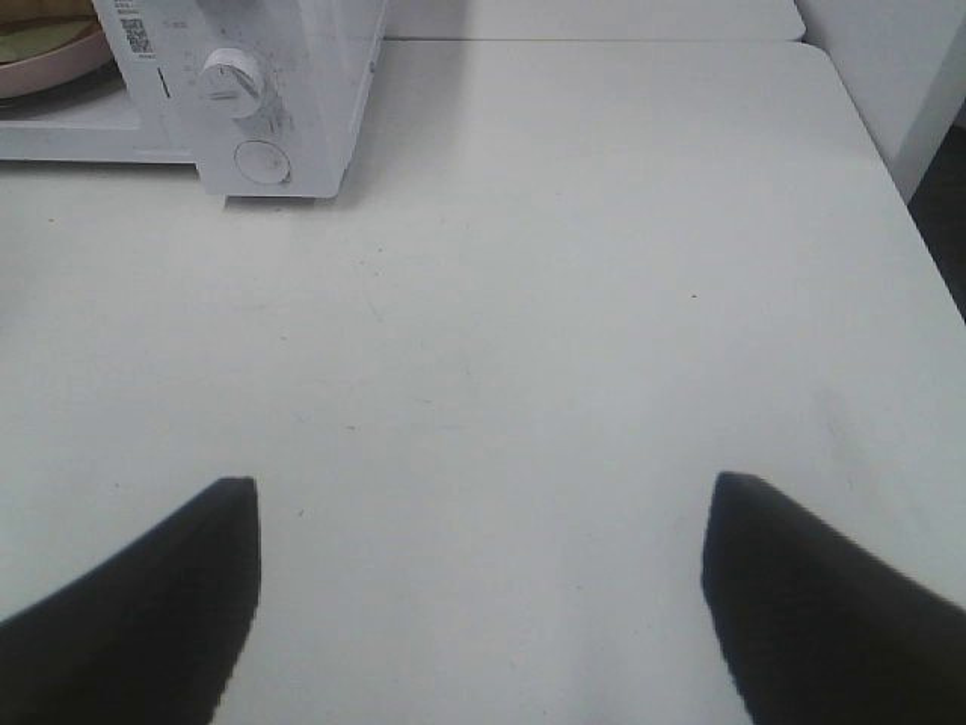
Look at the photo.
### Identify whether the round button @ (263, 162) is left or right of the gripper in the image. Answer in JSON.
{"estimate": "left"}

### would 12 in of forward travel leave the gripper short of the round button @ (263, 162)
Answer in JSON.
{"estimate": true}

